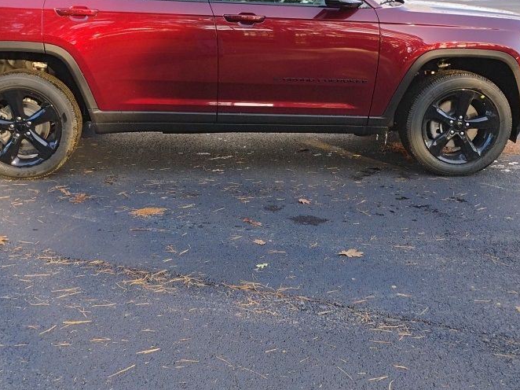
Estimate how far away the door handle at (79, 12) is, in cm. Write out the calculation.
Edge pixels: (55, 11), (97, 13)
True size ≈ 27.9 cm
Size in the image = sqrt((97 - 55)^2 + (13 - 11)^2) = 42 px
Focal length ≈ 650 px
Depth = focal length * true size / size in the image = 650 * 27.9 / 42 = 431.8 cm
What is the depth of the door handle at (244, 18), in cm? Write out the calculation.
Edge pixels: (224, 18), (265, 18)
True size ≈ 27.4 cm
Size in the image = 265 - 224 = 41 px
Depth = focal length * true size / size in the image = 650 * 27.4 / 41 = 434.4 cm
